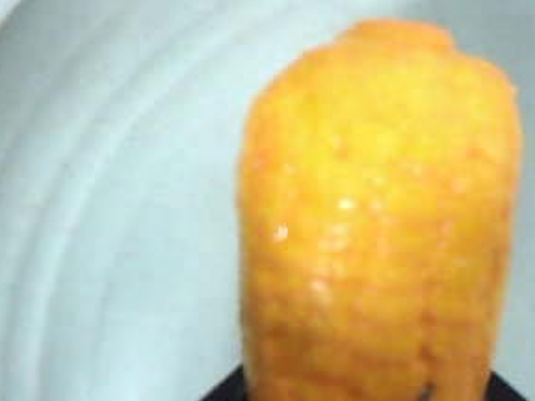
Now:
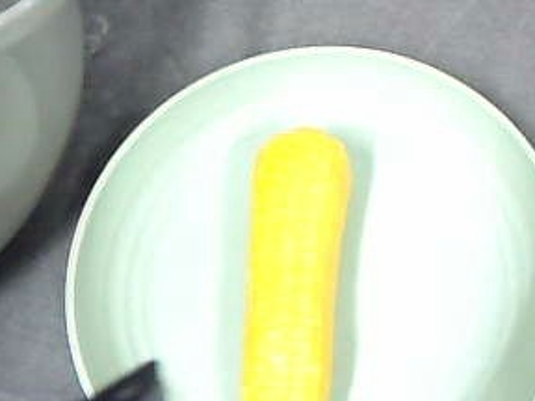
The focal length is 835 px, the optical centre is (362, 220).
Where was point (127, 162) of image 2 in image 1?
[7, 59]
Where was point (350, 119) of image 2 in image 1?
out of view
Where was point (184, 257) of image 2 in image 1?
[154, 296]
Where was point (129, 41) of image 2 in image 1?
out of view
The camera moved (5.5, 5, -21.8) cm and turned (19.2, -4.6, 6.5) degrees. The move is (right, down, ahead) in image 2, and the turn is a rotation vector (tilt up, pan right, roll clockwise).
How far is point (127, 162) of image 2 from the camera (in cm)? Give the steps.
In image 1: (7, 59)
Lens distortion: small
Without the rotation = (7, 59) rotated by (-19.2, 4.6, -6.5) degrees = (84, 378)
Disparity in y = 378 − 162 = 216 px
Pixels from centre = 378 − 220 = 158 px
Depth = (focal length × move down − pixels from centre × move ahead) / disparity = (835 × 5 − 158 × (-21.8)) / 216 = (4175 − (-3444.4)) / 216 = 7619.4 / 216 = 35.3 cm
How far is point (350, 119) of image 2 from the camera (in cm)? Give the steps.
In image 1: out of view, so can't triangulate
Depth by eye ≈ 37.2 cm
